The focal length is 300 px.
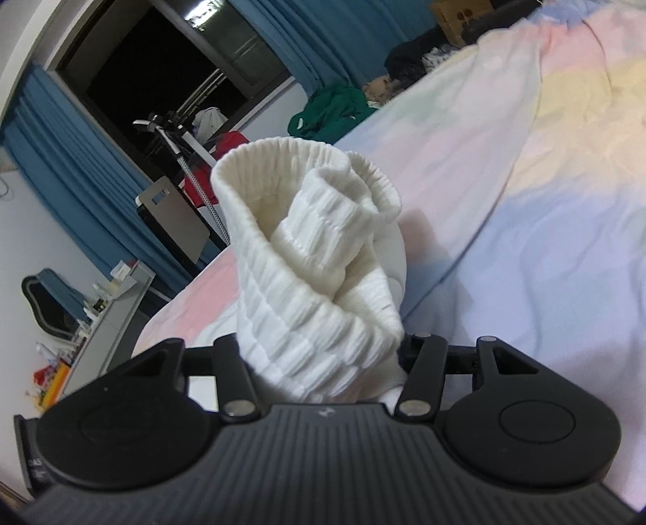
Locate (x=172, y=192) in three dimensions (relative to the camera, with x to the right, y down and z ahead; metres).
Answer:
(-0.707, -0.267, 1.200)

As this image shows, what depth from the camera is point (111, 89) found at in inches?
57.37

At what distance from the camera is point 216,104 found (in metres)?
1.939

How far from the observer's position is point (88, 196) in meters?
1.527

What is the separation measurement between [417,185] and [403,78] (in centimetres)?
101.5

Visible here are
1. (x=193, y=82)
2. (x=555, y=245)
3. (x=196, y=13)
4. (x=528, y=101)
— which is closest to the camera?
(x=555, y=245)

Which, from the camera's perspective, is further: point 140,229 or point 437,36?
point 140,229

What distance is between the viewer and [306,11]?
1.210 meters

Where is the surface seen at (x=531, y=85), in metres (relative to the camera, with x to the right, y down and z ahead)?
(0.294, -0.243, 0.313)

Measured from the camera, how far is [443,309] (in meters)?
0.212

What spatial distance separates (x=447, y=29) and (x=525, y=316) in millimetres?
1685

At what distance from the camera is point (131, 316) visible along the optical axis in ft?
4.626

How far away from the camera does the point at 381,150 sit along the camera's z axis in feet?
1.533

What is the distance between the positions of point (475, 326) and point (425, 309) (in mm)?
48

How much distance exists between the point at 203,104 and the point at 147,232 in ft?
3.311

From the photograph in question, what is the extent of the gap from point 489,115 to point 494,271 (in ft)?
0.854

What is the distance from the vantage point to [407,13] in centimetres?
125.8

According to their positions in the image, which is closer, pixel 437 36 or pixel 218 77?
pixel 437 36

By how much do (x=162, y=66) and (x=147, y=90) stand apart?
0.195 metres

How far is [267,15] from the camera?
3.828ft

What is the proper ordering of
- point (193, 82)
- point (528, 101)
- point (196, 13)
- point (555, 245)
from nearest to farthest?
point (555, 245)
point (528, 101)
point (196, 13)
point (193, 82)

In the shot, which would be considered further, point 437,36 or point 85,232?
point 85,232

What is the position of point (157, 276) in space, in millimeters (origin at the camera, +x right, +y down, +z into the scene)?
(-1193, 167, 1832)
